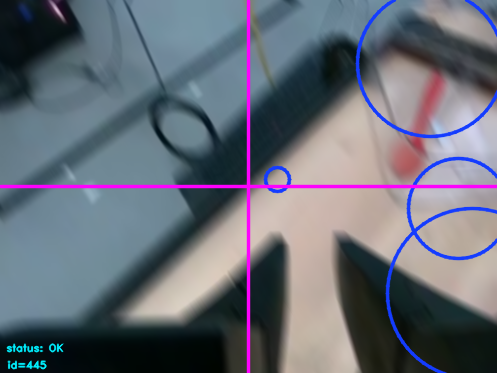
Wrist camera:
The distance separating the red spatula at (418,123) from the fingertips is 0.412 m.
